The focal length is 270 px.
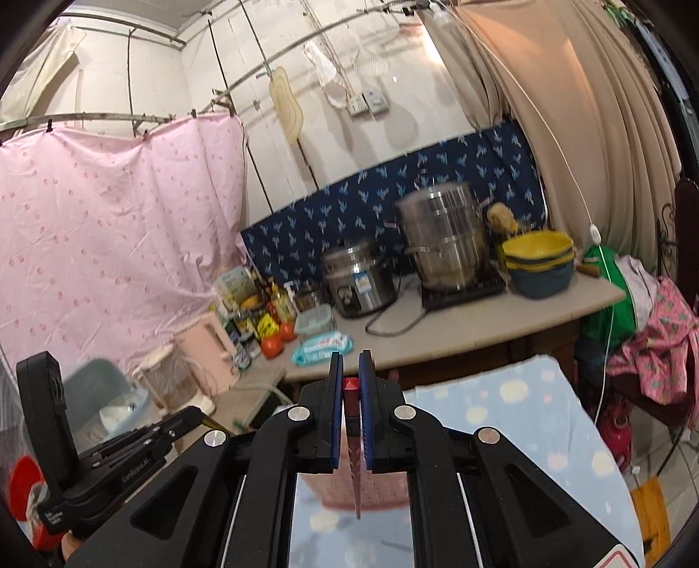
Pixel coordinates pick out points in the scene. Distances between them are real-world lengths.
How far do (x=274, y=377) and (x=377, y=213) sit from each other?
0.782 meters

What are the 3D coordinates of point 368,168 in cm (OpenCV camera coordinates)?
(7.1, -53.3, 106.6)

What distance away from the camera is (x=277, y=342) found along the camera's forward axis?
3.185 ft

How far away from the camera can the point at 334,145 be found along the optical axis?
3.816 feet

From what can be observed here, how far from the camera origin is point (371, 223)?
3.800 ft

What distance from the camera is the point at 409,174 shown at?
103.5 centimetres

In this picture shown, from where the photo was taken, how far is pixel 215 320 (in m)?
0.745

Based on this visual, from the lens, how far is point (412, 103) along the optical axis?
1.008 metres

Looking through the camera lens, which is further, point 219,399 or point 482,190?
point 482,190

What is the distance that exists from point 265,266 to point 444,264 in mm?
953

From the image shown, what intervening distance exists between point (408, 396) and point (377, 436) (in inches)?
21.10

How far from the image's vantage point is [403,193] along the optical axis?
1.072m

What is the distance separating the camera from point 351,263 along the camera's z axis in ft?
3.163

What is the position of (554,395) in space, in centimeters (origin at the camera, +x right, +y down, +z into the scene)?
(38.4, 19.2, 37.9)

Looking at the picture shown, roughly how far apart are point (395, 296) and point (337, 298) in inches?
9.08

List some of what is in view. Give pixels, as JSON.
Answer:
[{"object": "red chopstick", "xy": [353, 450]}, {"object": "pink utensil basket", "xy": [350, 487]}]

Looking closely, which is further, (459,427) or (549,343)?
(549,343)

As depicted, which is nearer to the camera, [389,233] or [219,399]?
[219,399]
